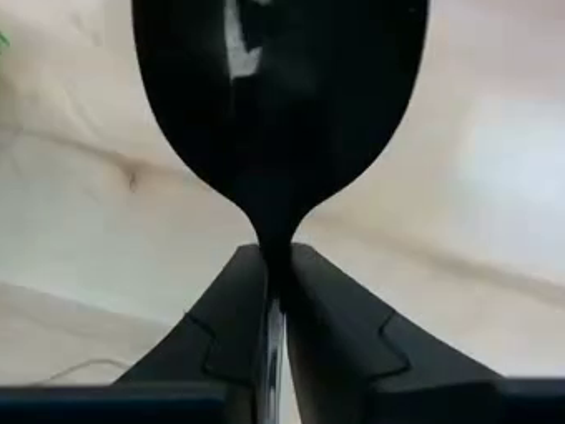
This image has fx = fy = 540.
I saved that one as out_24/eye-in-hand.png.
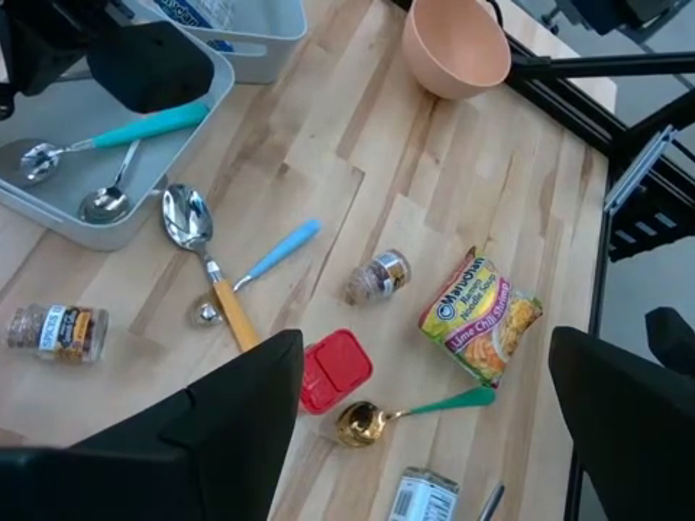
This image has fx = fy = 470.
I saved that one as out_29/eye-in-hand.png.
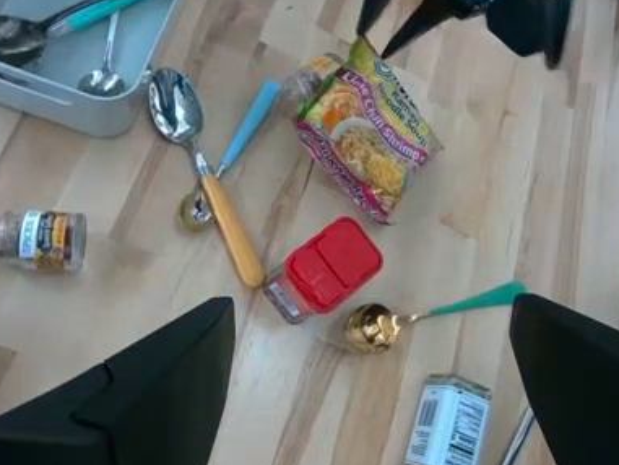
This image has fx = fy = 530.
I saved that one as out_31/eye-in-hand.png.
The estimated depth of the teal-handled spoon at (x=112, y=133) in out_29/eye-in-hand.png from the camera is 43.5 centimeters.
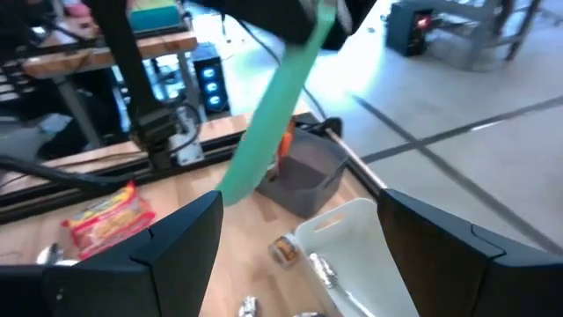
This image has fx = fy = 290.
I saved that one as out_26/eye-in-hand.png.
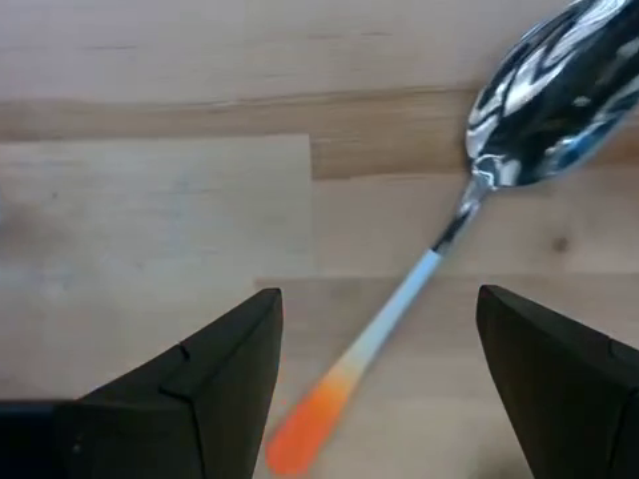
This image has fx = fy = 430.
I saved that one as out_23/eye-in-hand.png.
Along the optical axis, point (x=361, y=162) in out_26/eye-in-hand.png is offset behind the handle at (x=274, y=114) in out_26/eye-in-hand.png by 50.0 centimeters.
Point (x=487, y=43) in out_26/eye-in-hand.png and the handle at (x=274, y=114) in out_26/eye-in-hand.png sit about 360.7 centimeters from each other.
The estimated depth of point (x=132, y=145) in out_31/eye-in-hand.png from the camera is 42.6 centimeters.
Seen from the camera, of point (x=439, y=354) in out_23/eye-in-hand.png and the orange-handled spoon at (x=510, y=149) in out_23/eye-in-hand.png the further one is point (x=439, y=354) in out_23/eye-in-hand.png.
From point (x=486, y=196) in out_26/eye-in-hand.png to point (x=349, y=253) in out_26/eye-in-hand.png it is 157.3 centimeters.
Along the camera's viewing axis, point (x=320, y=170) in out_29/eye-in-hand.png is 52.5 centimeters out.
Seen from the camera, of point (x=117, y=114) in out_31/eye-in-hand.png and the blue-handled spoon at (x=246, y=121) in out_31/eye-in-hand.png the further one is the blue-handled spoon at (x=246, y=121) in out_31/eye-in-hand.png.
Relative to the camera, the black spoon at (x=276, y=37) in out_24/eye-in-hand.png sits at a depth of 8.4 centimeters.
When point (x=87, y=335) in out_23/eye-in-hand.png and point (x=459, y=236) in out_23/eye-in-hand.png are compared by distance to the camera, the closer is point (x=459, y=236) in out_23/eye-in-hand.png.
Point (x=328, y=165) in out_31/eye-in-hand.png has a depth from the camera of 44.2 centimeters.
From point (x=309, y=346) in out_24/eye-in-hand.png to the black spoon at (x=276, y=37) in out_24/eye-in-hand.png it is 4.8 centimeters.
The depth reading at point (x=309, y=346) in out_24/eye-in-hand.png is 8.4 centimeters.
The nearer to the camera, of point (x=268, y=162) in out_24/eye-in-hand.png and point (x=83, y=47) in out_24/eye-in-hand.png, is point (x=268, y=162) in out_24/eye-in-hand.png.
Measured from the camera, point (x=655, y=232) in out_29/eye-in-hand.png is 82.2 centimeters away.
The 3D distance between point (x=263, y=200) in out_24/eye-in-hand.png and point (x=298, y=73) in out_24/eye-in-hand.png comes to 2.3 centimeters.
